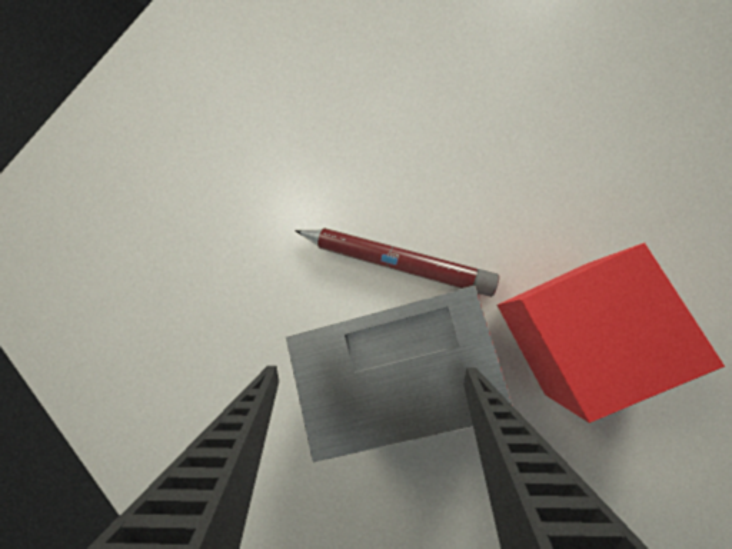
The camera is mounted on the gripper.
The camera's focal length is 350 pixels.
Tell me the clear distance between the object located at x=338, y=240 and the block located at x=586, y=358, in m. 0.006
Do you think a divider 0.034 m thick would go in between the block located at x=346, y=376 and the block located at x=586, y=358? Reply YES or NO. NO
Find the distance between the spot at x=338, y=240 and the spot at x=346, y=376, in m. 0.103
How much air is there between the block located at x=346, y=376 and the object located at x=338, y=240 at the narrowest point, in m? 0.005
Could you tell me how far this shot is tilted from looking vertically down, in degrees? 12
